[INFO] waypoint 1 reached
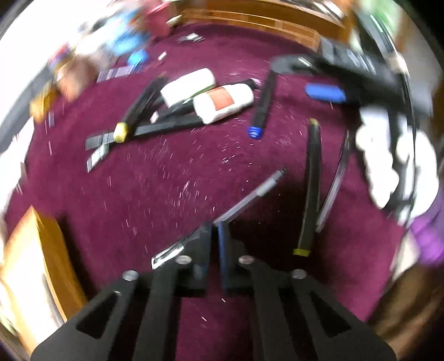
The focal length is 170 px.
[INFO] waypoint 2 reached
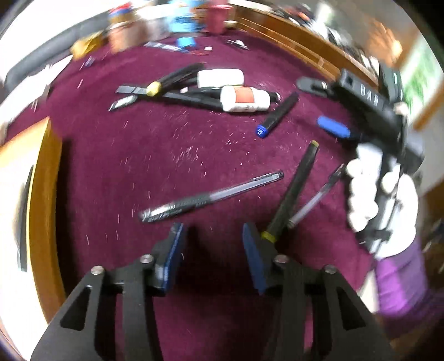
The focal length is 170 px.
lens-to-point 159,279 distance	6.7 cm
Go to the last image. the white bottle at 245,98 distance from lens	18.7 cm
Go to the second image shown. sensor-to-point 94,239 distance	12.5 cm
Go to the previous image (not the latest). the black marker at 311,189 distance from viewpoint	12.5 cm
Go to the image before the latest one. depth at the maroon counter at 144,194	16.1 cm
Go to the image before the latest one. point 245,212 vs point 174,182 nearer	point 245,212
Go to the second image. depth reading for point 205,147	17.9 cm
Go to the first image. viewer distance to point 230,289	6.3 cm
